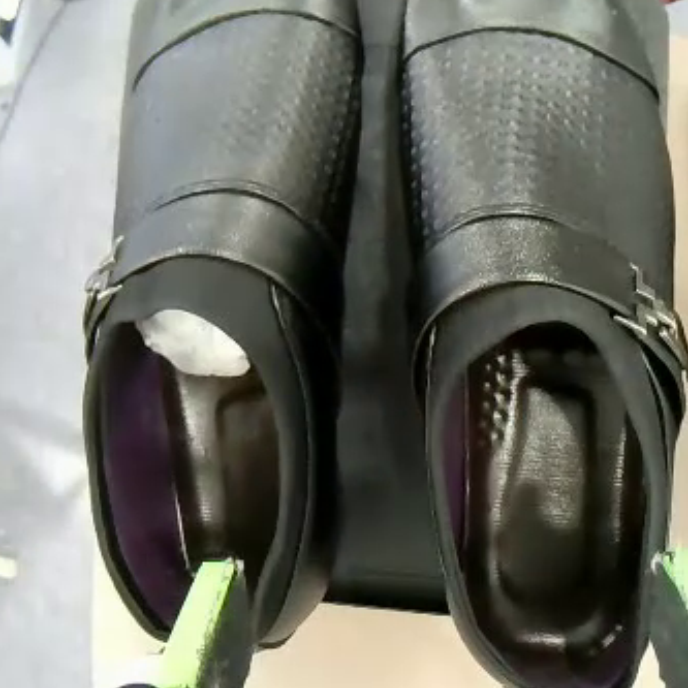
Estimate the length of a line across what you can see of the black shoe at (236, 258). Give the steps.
Physical size ≈ 6.9 cm
Edge pixels: (112, 251), (341, 265)
Apparent size = √((341 - 112)² + (265 - 251)²) = 229 px
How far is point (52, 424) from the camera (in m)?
1.287
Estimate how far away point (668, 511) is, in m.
0.200
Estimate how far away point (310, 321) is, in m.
0.207
